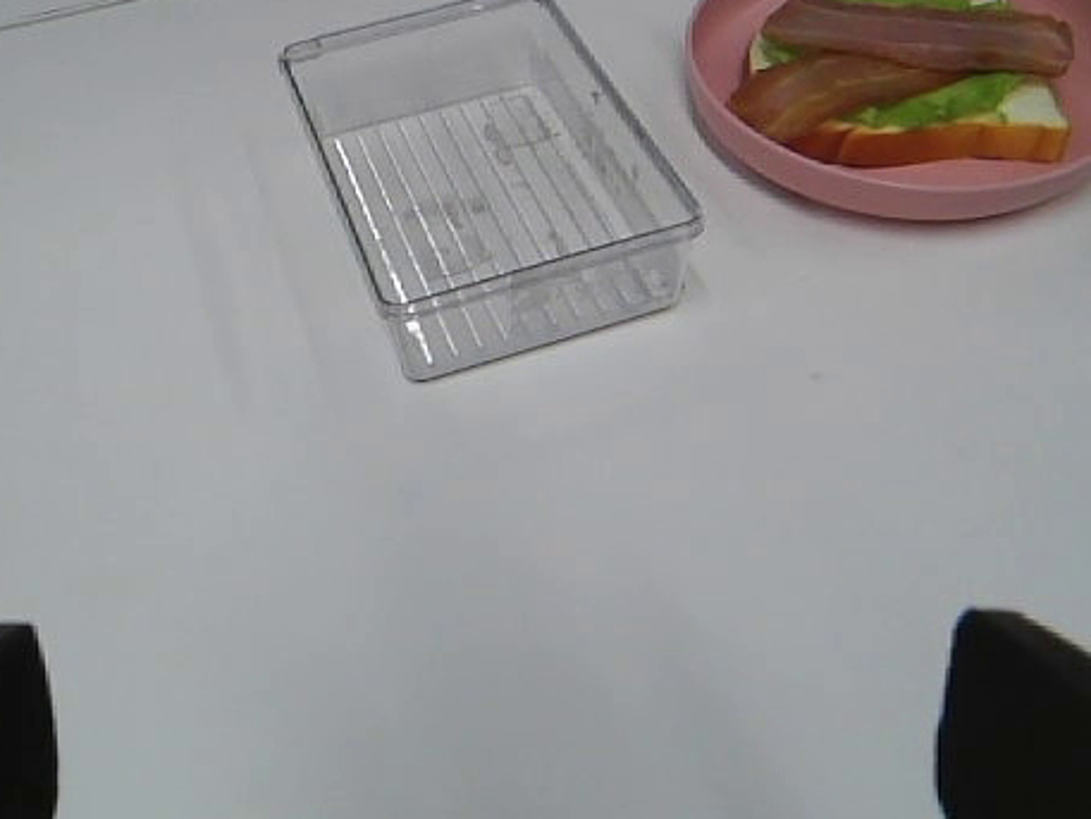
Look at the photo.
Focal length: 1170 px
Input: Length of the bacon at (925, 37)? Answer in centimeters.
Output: 13.9 cm
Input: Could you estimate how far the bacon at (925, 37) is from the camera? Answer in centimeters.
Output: 53.9 cm
